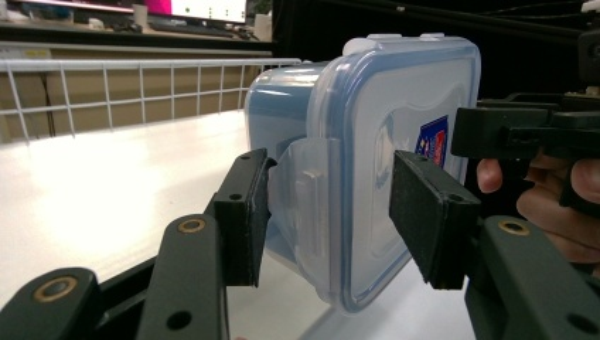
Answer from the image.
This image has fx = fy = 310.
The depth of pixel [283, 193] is 122 mm.
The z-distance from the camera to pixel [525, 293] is 49 mm.
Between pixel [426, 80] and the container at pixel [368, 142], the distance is 56 mm.
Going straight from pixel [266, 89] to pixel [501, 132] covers 103 mm.
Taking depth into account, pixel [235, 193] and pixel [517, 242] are 64 mm apart.
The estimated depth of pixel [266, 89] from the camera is 125 mm.
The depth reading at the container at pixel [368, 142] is 102 mm.
